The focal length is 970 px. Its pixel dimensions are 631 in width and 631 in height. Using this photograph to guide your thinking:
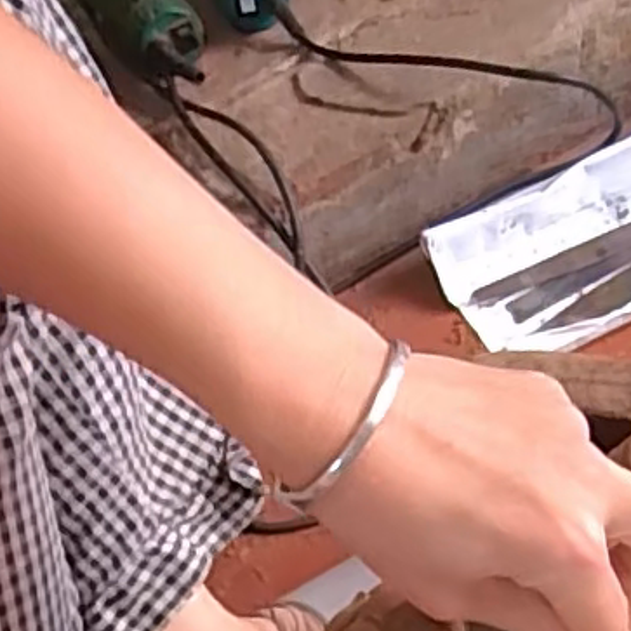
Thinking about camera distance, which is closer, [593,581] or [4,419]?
[593,581]

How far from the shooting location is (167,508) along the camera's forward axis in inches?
17.73

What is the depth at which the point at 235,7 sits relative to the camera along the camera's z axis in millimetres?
760

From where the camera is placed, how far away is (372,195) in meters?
0.689

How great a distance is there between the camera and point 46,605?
0.378 metres

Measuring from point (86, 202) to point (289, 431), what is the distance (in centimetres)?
7.9

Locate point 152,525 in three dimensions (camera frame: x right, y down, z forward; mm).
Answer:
(-72, 95, 444)

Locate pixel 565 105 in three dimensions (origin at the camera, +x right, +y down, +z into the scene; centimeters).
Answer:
(18.7, -15.6, 72.3)

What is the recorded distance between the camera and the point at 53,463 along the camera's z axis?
407mm

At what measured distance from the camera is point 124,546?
43.4cm

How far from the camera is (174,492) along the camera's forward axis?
1.491 feet

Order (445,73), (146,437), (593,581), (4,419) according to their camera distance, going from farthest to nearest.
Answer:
(445,73) > (146,437) > (4,419) > (593,581)

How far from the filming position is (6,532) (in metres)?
0.362

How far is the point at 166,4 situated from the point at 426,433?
561mm

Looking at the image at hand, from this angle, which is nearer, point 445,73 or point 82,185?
point 82,185

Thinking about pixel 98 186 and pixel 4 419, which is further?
pixel 4 419

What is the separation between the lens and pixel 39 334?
0.388 m

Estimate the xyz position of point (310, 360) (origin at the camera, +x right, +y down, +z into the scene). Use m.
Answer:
(-0.001, 0.013, 0.275)

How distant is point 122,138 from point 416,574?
14.8cm

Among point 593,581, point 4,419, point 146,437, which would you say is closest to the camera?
point 593,581

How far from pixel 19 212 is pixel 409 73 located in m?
0.452

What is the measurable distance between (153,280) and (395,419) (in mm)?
74

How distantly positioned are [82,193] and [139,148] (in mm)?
28
